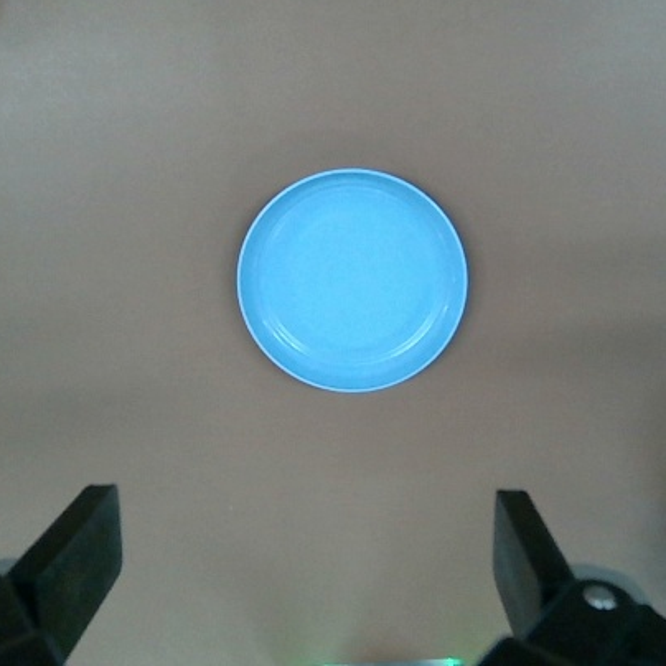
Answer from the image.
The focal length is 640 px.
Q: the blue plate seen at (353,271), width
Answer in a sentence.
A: The breadth of the blue plate seen at (353,271) is about 19.8 cm.
